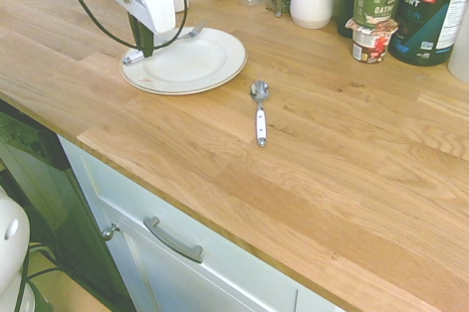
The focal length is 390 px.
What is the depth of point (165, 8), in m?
0.625
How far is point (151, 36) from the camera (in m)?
0.735
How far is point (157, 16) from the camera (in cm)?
62.2
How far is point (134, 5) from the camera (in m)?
0.662
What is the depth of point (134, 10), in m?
0.672
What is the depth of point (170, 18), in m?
0.640
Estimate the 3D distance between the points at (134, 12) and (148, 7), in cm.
8.0
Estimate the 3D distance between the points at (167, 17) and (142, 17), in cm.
5.2
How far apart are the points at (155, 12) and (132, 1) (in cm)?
7.3
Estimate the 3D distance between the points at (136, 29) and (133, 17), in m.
0.025
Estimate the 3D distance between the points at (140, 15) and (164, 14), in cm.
5.8
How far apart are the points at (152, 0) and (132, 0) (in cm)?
7.2
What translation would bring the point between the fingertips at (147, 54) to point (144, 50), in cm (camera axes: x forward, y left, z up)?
-2.5, -0.1, 0.5
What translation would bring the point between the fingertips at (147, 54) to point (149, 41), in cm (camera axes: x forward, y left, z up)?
-3.2, -1.3, 2.1
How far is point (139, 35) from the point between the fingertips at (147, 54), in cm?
5.4
